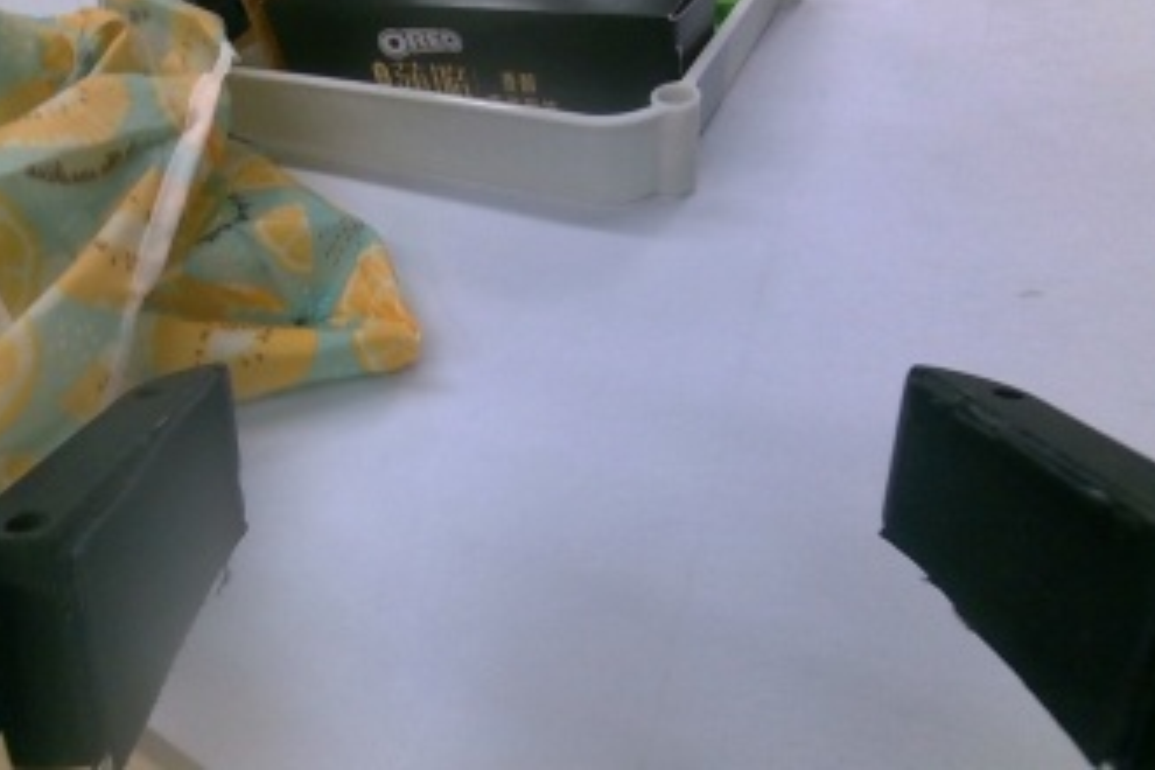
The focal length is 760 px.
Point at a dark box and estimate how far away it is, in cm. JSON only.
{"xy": [551, 29], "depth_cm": 27.2}
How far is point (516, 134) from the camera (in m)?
0.264
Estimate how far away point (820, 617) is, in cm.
16.7
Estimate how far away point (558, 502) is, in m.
0.198
